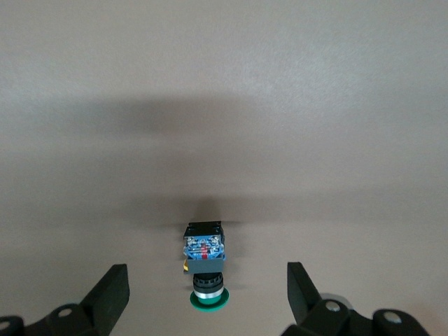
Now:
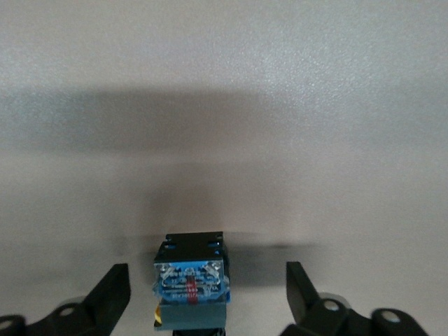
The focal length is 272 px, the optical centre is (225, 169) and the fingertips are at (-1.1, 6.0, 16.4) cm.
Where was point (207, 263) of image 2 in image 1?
[212, 237]
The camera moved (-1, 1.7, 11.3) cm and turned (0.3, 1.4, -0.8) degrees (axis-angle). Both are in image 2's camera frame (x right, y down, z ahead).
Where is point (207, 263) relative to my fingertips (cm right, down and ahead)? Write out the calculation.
Same point in image 1: (212, 237)
Lens distortion: small
Without the rotation = (212, 237) rotated by (-0.3, -1.4, 0.8) degrees = (204, 238)
Shift in y = 238 - 263 = -25 px
Pixels from centre = 238 - 169 = 69 px
Depth = (focal length * move down - pixels from centre * move ahead) / shift = (272 * 1.7 - 69 * 11.3) / (-25) = (462.4 - 779.7) / (-25) = -317.3 / (-25) = 12.7 cm
Right of the camera = (x - centre x) * depth / focal length = (207 - 225) * 12.7 / 272 = -0.8 cm
Down from the camera = (y - centre y) * depth / focal length = (263 - 169) * 12.7 / 272 = 4.4 cm
From the fingertips = (right, down, depth) - fingertips = (-0.8, 4.4, 12.7) - (-1.1, 6.0, 16.4) = (0.3, -1.6, -3.7) cm
Between the fingers? no
